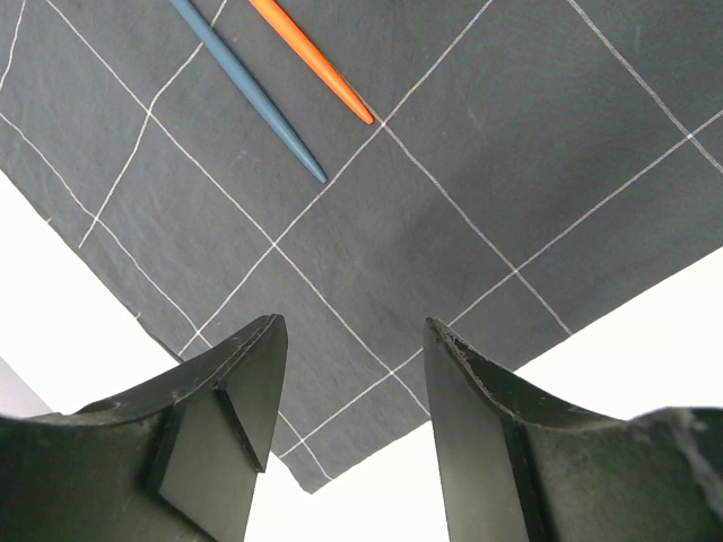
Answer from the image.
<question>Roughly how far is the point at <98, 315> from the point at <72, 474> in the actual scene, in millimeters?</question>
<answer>about 307 mm</answer>
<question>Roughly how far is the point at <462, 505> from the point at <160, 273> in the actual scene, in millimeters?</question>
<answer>about 247 mm</answer>
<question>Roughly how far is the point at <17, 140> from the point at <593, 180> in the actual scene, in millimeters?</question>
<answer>about 340 mm</answer>
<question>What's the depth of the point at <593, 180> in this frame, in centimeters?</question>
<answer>about 18.8 cm</answer>
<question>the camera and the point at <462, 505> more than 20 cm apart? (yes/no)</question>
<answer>no</answer>
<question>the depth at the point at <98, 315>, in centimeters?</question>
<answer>about 31.2 cm</answer>
